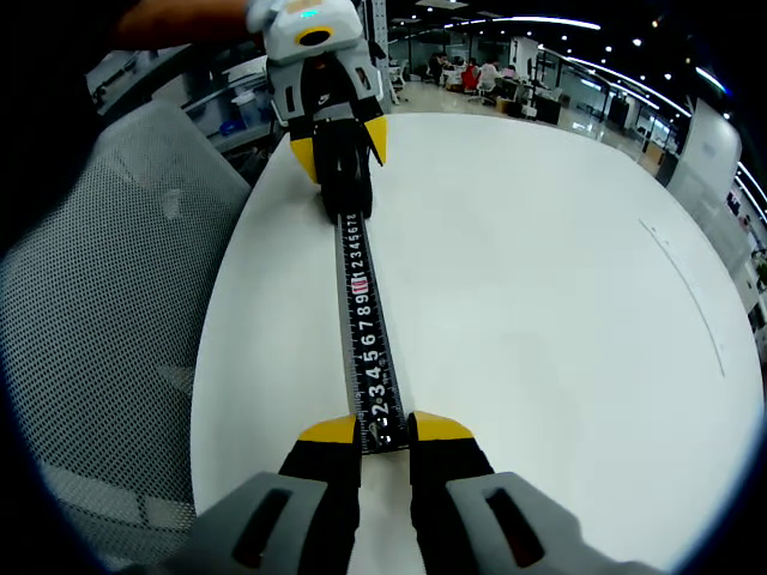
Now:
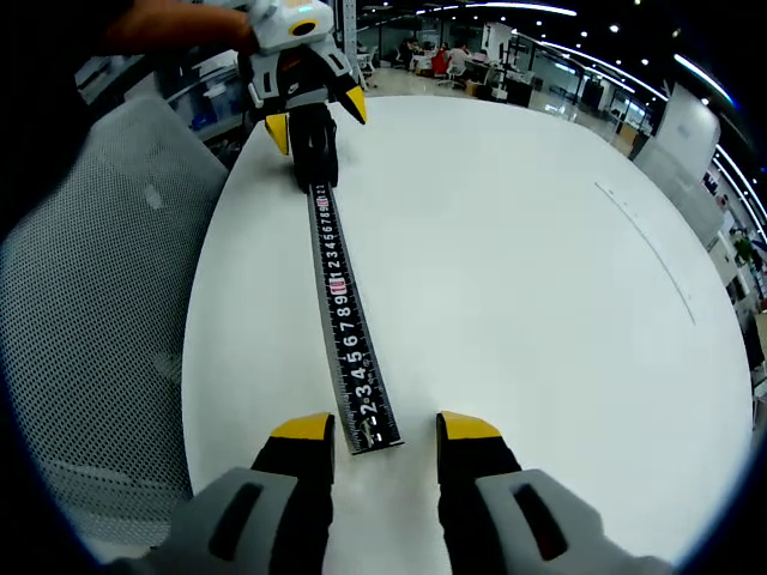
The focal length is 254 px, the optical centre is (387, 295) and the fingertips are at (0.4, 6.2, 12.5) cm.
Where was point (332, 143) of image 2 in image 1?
[365, 165]
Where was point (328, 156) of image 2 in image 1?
[361, 179]
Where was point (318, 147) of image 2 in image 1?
[348, 171]
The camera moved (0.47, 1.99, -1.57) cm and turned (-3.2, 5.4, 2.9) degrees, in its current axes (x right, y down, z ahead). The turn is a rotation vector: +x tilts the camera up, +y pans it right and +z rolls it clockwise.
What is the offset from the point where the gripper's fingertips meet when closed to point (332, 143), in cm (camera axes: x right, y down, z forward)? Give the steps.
Same point in image 1: (365, 165)
Lens distortion: too large to triangulate
Depth ≈ 21.3 cm
Right of the camera ≈ -5.4 cm
Down from the camera ≈ -15.0 cm
From the fingertips = (right, down, depth) − fingertips = (-5.4, -15.0, 21.3) − (0.4, 6.2, 12.5) = (-5.8, -21.2, 8.8) cm
Would closing now pinch that exact spot? no
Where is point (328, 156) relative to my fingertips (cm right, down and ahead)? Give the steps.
Same point in image 1: (361, 179)
Lens distortion: too large to triangulate
Depth ≈ 21.6 cm
Right of the camera ≈ -5.7 cm
Down from the camera ≈ -13.6 cm
From the fingertips = (right, down, depth) − fingertips = (-5.7, -13.6, 21.6) − (0.4, 6.2, 12.5) = (-6.1, -19.8, 9.1) cm
Would closing now pinch that exact spot? no
